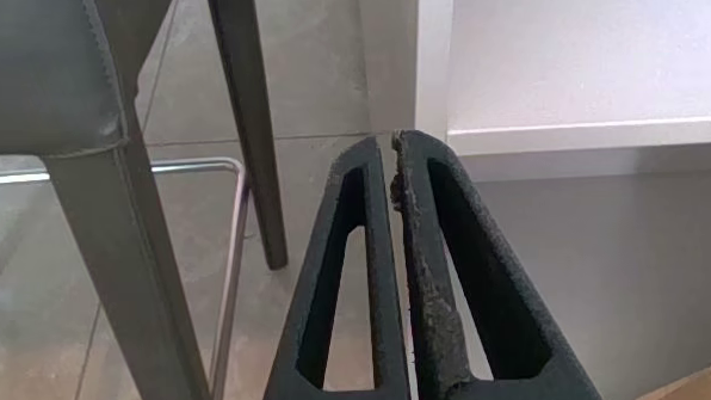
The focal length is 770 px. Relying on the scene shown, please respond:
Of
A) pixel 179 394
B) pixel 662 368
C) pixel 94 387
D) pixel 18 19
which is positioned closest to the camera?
pixel 18 19

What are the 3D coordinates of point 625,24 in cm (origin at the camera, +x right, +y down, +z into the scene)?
(18.1, -11.8, 51.9)

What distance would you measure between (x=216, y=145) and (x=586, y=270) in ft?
2.00

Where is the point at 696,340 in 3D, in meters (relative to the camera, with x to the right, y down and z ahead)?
(0.324, 0.134, 0.744)

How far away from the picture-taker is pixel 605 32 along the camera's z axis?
512 millimetres

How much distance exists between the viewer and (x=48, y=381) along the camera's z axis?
34.37 inches

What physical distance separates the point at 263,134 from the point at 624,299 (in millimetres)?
413

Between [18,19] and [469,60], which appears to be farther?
[469,60]

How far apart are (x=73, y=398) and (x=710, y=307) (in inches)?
26.89

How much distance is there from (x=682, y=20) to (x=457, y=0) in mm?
153

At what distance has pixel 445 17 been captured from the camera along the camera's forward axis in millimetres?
391

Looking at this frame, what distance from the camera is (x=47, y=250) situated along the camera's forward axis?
102.4 cm

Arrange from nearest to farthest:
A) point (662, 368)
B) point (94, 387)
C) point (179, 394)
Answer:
point (179, 394) → point (662, 368) → point (94, 387)

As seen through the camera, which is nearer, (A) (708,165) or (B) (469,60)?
(B) (469,60)

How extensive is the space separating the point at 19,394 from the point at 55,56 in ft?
2.22

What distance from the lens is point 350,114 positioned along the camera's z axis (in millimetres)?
1225

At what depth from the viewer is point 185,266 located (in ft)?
3.27

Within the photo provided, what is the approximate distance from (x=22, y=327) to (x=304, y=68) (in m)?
0.63

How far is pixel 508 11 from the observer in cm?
53.7

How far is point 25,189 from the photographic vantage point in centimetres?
111.4

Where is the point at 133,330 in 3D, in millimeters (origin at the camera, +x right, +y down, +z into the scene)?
(-124, 72, 425)

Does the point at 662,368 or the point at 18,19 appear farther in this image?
the point at 662,368

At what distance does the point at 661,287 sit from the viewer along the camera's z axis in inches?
31.22
